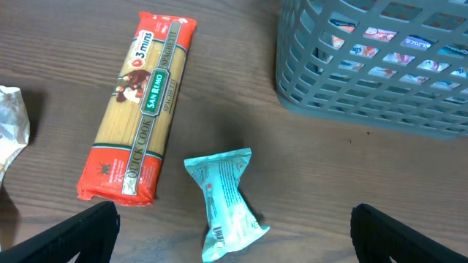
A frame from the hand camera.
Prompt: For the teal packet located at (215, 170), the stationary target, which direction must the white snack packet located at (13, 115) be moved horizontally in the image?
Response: right

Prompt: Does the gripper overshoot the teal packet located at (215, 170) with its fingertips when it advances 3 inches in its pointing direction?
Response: nope

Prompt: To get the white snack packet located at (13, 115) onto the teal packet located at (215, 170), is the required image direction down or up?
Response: down

